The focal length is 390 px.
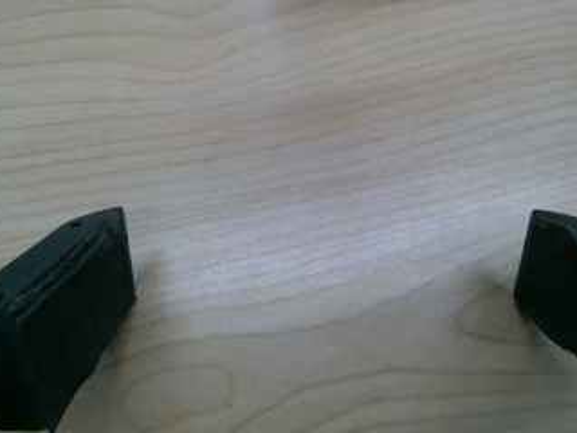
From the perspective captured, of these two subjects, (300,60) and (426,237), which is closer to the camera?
(426,237)

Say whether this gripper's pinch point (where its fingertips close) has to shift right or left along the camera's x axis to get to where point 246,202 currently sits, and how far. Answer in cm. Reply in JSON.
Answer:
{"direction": "left", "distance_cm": 2.0}

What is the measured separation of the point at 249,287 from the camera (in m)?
0.098

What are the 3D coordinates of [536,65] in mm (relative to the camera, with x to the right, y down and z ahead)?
(80, -49, 127)

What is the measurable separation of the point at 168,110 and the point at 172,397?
0.266 feet

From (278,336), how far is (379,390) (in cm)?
2.6

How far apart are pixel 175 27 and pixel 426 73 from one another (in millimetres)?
86

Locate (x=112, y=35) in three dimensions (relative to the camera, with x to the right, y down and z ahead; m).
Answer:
(-0.061, -0.062, 0.133)

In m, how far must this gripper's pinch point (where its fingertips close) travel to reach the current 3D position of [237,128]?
0.041

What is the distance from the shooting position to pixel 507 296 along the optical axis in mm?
97

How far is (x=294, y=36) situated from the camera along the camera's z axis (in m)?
0.132

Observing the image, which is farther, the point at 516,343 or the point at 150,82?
the point at 150,82

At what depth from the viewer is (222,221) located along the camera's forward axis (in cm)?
10.5

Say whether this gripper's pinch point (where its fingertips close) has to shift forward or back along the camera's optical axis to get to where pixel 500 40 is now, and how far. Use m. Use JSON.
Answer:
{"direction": "forward", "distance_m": 0.018}

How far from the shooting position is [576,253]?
0.229 ft

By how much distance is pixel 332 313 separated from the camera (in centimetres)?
9.5

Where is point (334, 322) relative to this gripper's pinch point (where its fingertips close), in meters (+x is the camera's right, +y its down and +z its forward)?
(0.003, 0.018, -0.019)

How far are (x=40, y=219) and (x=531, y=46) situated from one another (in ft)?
0.530

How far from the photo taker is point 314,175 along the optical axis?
11.1cm

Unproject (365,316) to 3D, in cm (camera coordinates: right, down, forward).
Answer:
(1.8, 2.4, 9.5)

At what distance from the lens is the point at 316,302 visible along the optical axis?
0.096 metres

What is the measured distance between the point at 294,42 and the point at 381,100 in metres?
0.036

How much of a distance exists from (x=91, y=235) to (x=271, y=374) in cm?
5.0

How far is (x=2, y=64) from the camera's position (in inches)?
5.05
